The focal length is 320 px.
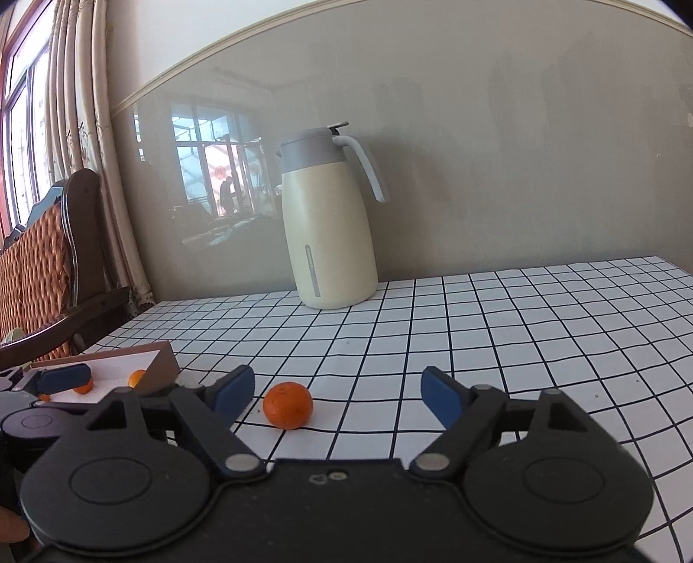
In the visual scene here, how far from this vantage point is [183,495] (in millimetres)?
43

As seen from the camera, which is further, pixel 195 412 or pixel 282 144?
pixel 282 144

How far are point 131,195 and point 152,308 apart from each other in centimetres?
30.7

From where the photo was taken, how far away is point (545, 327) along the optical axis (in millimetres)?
315

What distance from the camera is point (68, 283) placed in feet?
1.928

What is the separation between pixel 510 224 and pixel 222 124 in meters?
0.591

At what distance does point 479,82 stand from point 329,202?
344 mm

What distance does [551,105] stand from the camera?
400mm

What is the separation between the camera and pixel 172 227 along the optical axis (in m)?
0.690

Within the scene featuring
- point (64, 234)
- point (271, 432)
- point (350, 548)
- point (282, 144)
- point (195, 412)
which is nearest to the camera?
point (350, 548)

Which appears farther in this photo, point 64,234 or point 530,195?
point 64,234

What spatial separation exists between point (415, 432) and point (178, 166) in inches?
27.88

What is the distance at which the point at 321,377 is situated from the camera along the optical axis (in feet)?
1.069

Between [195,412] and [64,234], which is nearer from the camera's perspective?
[195,412]

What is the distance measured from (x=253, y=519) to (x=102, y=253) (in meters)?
0.884

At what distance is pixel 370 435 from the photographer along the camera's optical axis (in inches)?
9.24

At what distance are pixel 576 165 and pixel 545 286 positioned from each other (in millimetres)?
245

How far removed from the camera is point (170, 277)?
74.2cm

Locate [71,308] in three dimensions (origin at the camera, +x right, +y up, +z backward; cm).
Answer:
(-62.3, -3.4, -56.3)

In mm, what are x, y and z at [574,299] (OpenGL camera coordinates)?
(320, -7, -355)

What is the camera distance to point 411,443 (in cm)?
21.7

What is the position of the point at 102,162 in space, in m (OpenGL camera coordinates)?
(-0.622, 0.346, -0.627)

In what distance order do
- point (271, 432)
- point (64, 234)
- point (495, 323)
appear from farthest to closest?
point (64, 234)
point (495, 323)
point (271, 432)
